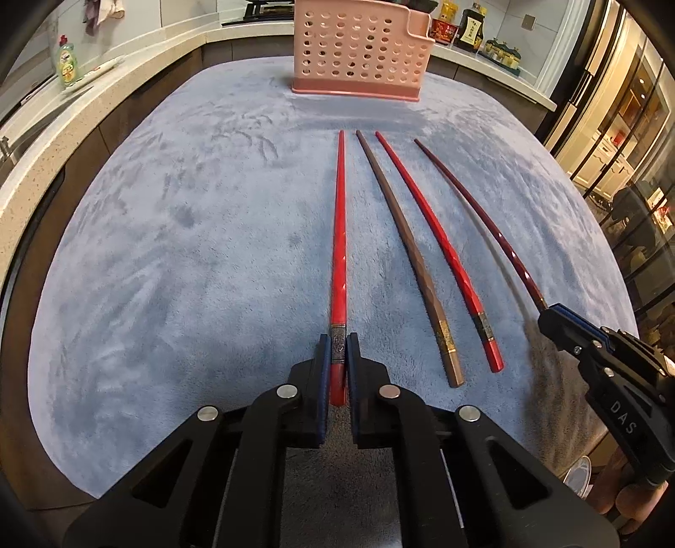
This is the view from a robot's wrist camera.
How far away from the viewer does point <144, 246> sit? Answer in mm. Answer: 146 mm
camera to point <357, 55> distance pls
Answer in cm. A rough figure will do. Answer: 24 cm
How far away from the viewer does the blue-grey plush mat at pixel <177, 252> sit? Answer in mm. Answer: 147 mm
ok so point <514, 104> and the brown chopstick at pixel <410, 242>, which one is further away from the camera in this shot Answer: point <514, 104>
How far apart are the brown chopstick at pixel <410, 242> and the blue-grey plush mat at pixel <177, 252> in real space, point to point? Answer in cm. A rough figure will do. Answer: 15 cm
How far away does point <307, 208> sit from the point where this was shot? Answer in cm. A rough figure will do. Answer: 18 cm
